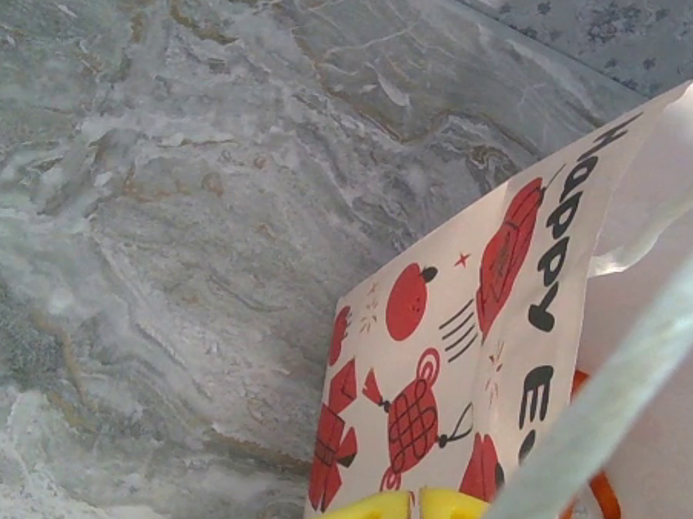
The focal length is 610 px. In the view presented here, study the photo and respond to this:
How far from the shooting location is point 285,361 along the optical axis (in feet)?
1.18

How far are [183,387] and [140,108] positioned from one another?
17.3cm

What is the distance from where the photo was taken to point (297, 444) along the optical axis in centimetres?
34.5

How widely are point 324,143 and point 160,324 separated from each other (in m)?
0.16

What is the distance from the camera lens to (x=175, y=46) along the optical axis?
1.335 ft

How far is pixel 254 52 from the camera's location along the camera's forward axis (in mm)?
424

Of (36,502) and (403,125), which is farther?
(403,125)

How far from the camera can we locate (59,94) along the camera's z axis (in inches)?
14.65

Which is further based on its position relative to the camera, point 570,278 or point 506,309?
point 506,309

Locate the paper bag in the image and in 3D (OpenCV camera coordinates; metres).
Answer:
[440, 355], at (0.036, 0.037, 0.229)

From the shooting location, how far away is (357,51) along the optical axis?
1.487 ft

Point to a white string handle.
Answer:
(672,310)

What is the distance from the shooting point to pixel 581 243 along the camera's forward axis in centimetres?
15.3

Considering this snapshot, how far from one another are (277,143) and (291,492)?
8.60 inches

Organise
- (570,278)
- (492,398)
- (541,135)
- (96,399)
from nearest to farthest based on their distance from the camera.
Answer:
(570,278) < (492,398) < (96,399) < (541,135)

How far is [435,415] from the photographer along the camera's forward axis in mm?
219

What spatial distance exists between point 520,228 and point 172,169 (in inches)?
9.78

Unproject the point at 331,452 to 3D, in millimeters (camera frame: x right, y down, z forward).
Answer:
(-8, 97, 301)

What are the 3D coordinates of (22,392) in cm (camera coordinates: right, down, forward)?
(-16.2, 6.7, 31.3)
